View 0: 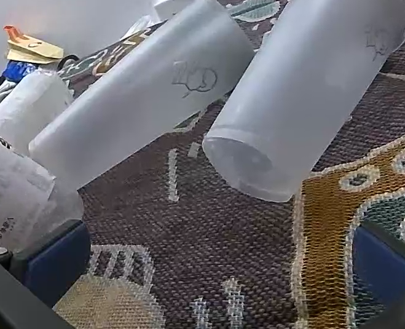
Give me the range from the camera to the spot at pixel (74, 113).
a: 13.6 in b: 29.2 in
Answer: a
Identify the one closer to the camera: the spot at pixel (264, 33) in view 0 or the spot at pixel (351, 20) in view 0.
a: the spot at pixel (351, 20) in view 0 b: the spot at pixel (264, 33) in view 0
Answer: a
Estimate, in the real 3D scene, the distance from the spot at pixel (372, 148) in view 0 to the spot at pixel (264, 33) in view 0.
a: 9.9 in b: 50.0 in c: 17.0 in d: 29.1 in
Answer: a
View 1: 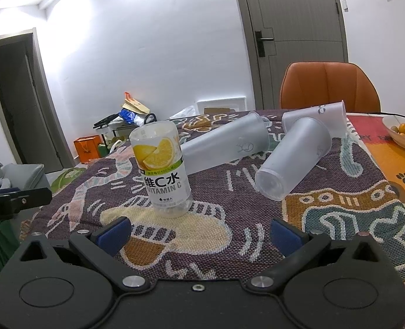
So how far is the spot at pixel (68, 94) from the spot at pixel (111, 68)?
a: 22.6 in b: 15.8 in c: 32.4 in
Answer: c
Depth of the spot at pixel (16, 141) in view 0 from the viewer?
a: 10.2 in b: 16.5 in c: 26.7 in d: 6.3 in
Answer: b
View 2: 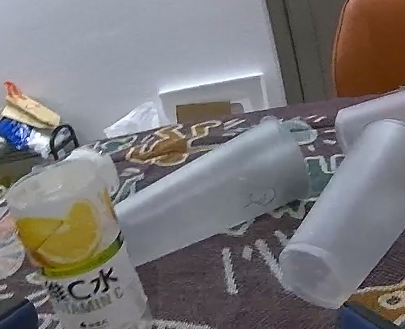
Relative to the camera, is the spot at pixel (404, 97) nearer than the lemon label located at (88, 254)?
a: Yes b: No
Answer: b
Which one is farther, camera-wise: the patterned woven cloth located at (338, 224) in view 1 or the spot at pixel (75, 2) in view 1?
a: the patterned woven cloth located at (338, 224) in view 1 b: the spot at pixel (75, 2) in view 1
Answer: b
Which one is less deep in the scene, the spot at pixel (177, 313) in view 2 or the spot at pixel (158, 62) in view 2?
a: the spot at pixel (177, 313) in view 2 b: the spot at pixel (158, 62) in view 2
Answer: a
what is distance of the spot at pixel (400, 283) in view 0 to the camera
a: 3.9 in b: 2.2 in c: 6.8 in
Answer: a
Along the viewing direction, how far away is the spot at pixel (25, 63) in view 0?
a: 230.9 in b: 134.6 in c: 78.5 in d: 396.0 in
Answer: c
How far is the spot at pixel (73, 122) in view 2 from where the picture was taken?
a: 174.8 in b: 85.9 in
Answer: b
